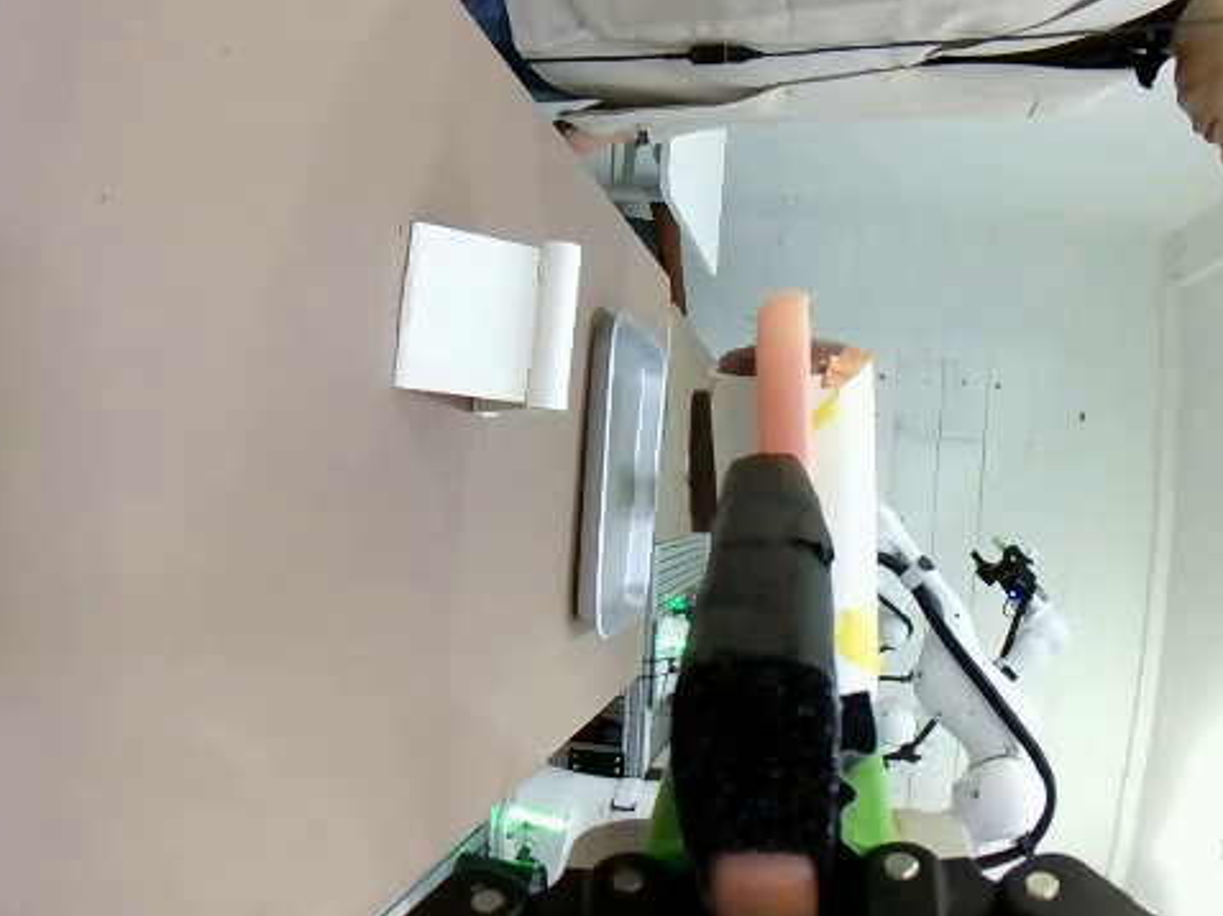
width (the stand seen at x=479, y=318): 10.8 centimeters
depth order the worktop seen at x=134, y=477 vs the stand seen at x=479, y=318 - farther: the stand
